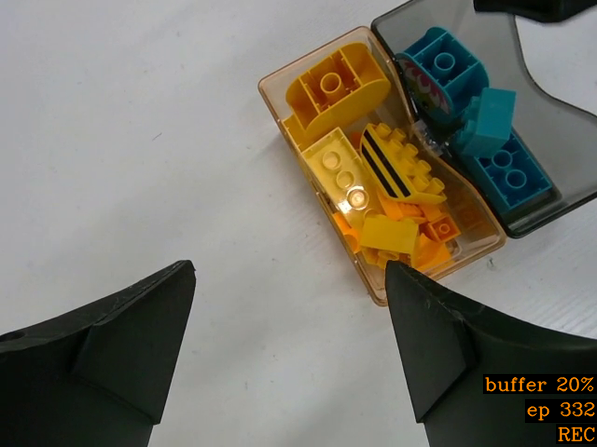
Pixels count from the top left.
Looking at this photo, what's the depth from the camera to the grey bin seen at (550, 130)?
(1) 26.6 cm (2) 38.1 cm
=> (1)
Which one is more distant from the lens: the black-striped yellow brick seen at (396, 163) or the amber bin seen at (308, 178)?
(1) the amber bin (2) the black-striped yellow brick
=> (1)
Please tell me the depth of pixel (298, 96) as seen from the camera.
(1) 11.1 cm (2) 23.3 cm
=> (2)
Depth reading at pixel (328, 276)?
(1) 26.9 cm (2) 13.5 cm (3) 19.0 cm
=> (1)
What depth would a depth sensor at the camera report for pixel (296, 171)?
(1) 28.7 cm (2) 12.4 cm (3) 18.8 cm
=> (1)
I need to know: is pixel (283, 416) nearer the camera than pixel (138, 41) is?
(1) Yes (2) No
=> (1)
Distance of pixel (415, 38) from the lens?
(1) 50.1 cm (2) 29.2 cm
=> (2)
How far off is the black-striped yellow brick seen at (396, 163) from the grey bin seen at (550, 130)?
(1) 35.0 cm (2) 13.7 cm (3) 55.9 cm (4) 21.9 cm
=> (2)
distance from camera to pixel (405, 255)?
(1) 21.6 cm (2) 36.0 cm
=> (1)
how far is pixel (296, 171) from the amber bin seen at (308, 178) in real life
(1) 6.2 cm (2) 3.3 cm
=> (2)
